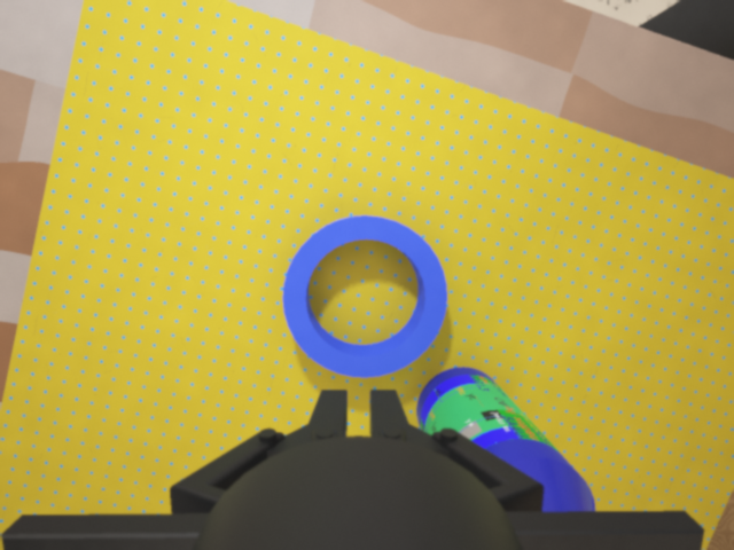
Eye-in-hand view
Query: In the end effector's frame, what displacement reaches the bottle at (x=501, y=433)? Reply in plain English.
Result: Relative to the jaws and in their own frame, the bottle at (x=501, y=433) is 7.2cm to the right, 4.6cm down and 6.1cm forward.
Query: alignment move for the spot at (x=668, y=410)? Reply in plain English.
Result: Centering the claw on the spot at (x=668, y=410) means moving it 23.4cm to the right and 8.7cm down.
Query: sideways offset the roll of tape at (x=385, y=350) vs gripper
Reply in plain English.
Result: The left-right offset of the roll of tape at (x=385, y=350) with respect to the end effector is 1.8cm to the right.
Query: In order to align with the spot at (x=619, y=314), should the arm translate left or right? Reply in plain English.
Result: To center on the spot at (x=619, y=314), the arm must translate right.
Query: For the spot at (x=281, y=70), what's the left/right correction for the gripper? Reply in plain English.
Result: Relative to the jaws, the side-to-side position of the spot at (x=281, y=70) is 4.8cm to the left.
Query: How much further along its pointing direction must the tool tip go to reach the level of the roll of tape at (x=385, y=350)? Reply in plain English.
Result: Only counting the approach direction, the roll of tape at (x=385, y=350) is forward of the fingertip plane by 13.1cm.
